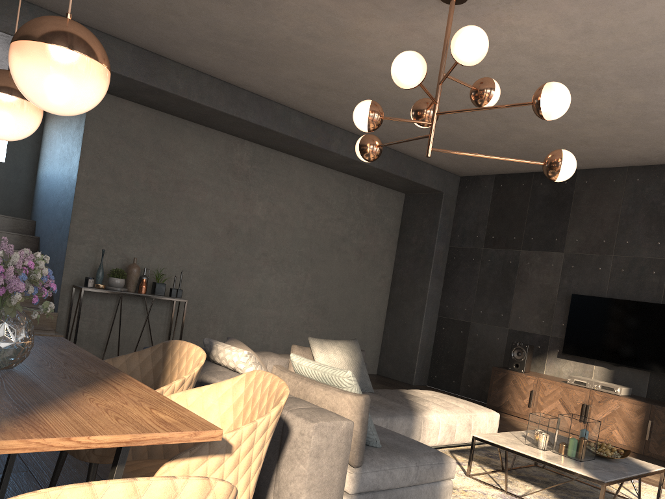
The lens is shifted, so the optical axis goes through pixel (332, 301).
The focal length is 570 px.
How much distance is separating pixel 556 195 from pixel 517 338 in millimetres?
1839

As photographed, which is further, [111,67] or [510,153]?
[510,153]

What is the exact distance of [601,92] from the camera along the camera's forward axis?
458cm

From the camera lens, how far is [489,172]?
7.75 m

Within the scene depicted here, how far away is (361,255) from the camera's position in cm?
820

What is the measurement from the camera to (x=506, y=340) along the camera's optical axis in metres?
7.41

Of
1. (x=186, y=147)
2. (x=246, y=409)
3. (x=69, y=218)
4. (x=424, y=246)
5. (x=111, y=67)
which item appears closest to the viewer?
(x=246, y=409)

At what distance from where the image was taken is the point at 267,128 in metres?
6.13

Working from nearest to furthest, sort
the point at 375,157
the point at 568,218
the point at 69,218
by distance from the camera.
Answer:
the point at 375,157, the point at 69,218, the point at 568,218

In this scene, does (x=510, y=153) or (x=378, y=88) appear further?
(x=510, y=153)

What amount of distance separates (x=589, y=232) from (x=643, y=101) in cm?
231

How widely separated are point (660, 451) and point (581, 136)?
3139 millimetres

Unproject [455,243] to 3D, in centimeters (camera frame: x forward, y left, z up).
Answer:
(819, -176, 84)

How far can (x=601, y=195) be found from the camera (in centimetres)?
667

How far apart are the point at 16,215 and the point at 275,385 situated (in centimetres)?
613

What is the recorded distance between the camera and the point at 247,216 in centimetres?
693

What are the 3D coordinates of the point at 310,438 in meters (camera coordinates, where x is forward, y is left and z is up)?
(2.55, 0.10, -0.61)

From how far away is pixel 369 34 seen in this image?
4.20 meters

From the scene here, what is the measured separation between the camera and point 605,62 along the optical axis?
160 inches

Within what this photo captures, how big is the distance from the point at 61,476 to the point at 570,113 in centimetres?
489

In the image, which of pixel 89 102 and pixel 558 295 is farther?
pixel 558 295

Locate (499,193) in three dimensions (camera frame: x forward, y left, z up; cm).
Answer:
(772, -224, 146)

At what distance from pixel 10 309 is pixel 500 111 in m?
4.81
